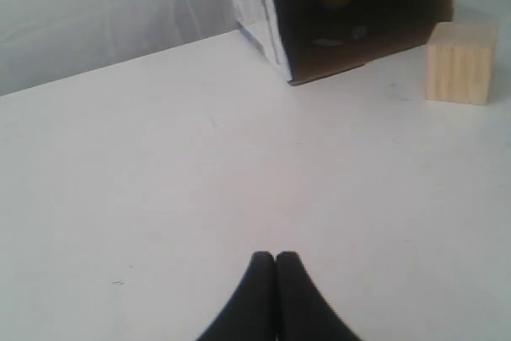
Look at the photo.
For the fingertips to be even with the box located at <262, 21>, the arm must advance 17 in.
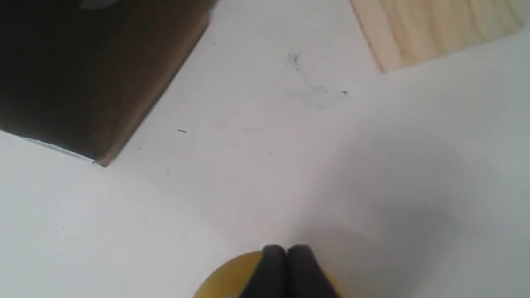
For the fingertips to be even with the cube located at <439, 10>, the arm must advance 3 in.
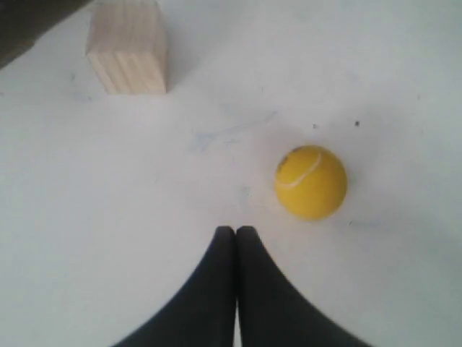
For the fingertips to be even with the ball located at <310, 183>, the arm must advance 6 in.
